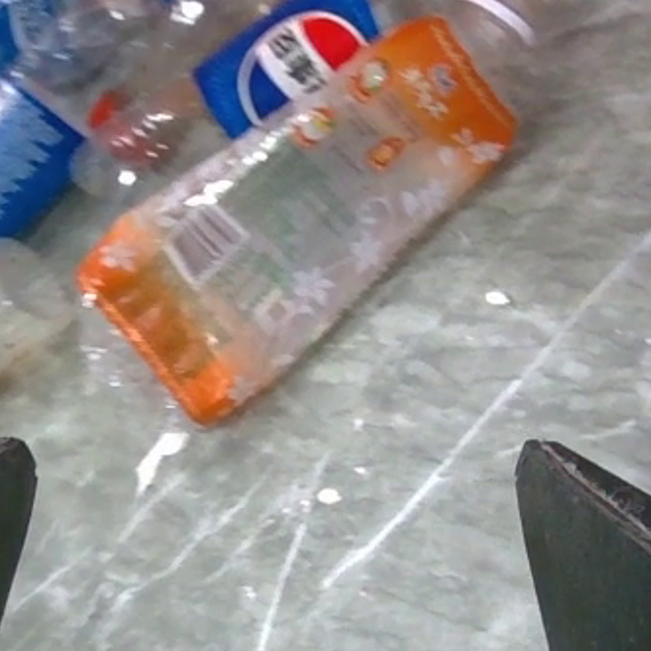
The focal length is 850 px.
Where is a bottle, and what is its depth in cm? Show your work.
Location: (232, 267)
Edge pixels: (139, 351), (529, 4)
Size in pixels = √((529 - 139)² + (351 - 4)²) = 522 px
Physical size ≈ 19.3 cm
Distance = focal length · physical size / size in pixels = 850 · 19.3 / 522 = 31.4 cm
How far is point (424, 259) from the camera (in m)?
0.330
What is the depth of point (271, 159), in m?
0.306
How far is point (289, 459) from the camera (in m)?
0.328
